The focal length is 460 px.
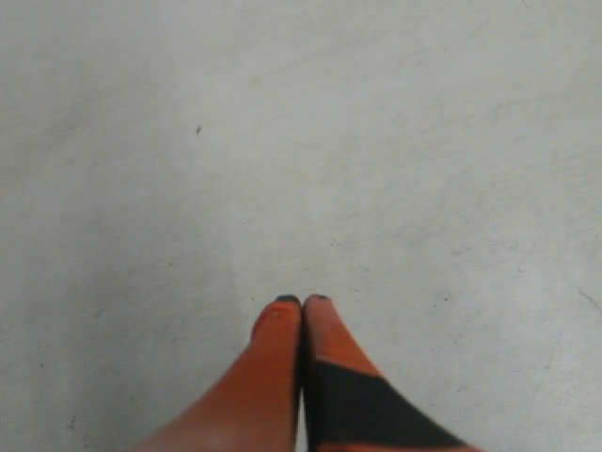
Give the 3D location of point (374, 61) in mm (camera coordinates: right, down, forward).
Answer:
(50, -95, 311)

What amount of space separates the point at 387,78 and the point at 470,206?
0.100 metres

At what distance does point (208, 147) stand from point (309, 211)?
8.3cm

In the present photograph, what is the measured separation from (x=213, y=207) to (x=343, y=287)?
3.86 inches

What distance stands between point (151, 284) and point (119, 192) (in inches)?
2.67

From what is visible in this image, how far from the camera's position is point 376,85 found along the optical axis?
306mm

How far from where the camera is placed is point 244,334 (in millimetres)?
275

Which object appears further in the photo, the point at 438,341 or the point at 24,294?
the point at 24,294

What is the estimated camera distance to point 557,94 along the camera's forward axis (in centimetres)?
28.6

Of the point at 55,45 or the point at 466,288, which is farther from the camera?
the point at 55,45

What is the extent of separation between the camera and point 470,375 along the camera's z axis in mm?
252

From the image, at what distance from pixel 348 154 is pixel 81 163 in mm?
184

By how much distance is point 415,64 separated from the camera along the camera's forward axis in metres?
0.306

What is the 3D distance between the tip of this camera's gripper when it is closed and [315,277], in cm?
15.9

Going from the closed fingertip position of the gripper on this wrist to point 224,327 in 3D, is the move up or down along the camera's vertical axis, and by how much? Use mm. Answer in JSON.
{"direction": "down", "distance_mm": 41}

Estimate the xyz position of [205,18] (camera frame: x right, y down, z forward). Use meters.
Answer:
(-0.069, -0.136, 0.340)

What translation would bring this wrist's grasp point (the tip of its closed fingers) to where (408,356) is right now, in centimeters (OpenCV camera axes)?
(5.9, 5.2, 13.9)

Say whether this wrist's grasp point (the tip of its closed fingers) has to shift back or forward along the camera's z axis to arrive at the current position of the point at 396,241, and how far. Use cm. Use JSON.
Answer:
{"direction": "forward", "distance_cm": 15.6}

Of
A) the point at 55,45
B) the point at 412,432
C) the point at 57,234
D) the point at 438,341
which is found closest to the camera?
the point at 412,432

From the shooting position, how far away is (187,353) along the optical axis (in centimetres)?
27.7

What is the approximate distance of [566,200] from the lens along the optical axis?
269 millimetres

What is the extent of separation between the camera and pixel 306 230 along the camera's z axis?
0.286m

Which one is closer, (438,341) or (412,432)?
(412,432)

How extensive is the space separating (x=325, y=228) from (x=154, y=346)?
12.5 cm

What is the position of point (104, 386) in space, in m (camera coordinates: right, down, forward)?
(-0.117, 0.108, 0.279)

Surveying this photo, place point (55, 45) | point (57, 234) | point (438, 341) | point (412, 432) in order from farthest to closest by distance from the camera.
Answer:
point (55, 45), point (57, 234), point (438, 341), point (412, 432)

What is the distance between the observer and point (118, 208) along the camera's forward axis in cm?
30.9
